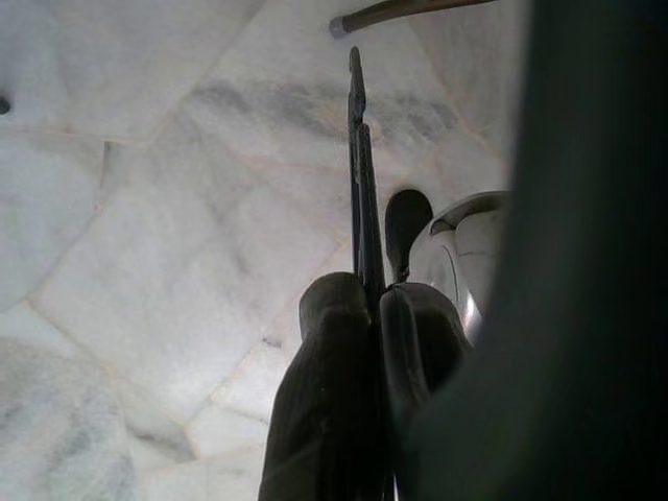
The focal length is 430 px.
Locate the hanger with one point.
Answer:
(356,168)

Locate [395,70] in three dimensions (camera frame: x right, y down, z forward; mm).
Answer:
(81, -256, 599)

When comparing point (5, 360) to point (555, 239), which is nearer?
point (555, 239)

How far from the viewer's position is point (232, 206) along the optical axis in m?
0.639

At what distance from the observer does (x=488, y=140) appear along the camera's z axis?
23.95 inches

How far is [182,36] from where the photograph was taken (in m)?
0.610

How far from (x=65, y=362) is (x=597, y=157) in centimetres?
78.2

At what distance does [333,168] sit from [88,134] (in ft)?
1.217

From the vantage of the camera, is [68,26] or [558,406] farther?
[68,26]

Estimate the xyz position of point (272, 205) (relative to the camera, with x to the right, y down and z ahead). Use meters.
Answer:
(-0.097, -0.069, 0.636)

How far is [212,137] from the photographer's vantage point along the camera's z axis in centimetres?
62.8

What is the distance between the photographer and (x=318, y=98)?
0.612m

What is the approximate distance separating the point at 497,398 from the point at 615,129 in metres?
0.059

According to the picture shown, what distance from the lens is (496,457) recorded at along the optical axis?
0.209 feet

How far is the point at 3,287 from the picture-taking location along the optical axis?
2.159 feet

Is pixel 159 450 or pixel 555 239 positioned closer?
pixel 555 239

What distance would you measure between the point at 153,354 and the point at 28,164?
345 millimetres

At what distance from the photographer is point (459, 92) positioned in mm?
601
